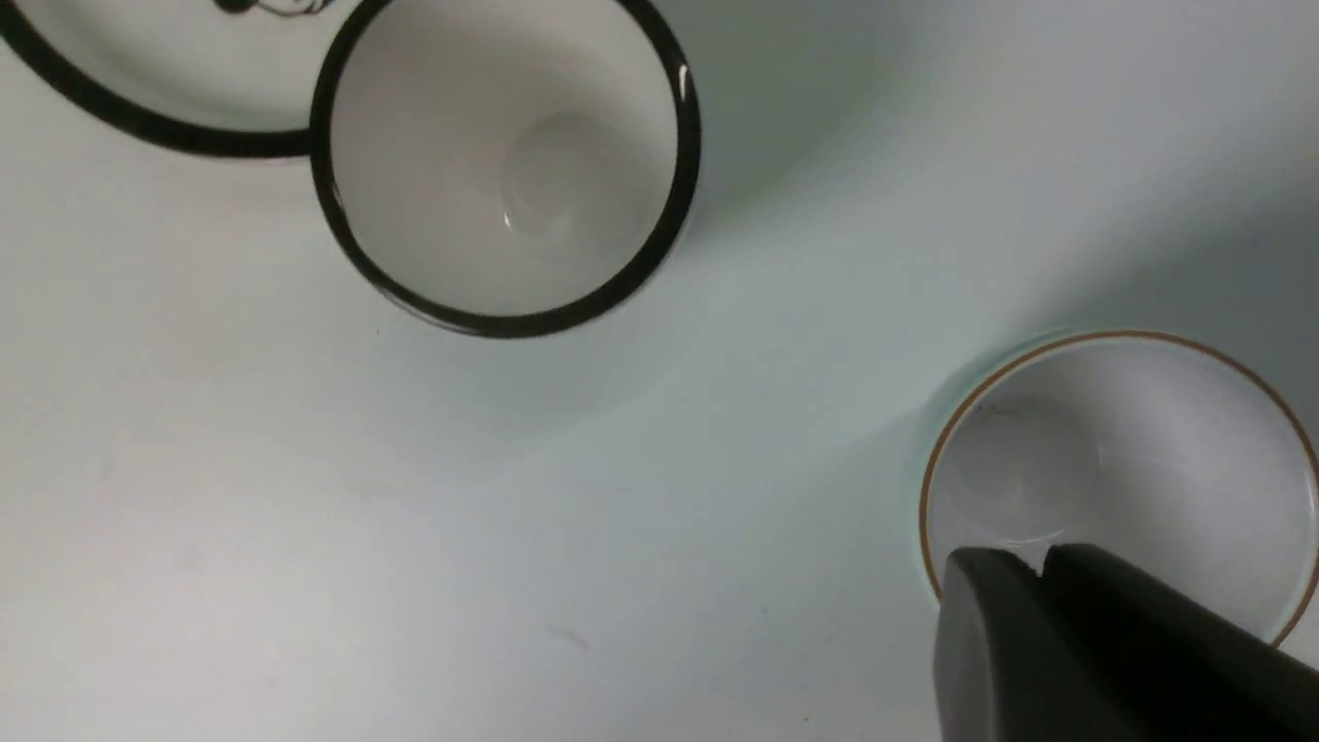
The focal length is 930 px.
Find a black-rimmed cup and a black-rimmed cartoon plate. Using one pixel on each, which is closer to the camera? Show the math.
Black-rimmed cup: pixel (506, 116), depth ≈ 22.5 cm
Black-rimmed cartoon plate: pixel (190, 70), depth ≈ 25.3 cm
Comparison: 22.5 < 25.3
Closer to the camera: black-rimmed cup
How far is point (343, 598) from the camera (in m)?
0.266
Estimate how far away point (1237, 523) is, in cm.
24.1
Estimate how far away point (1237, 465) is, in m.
0.241
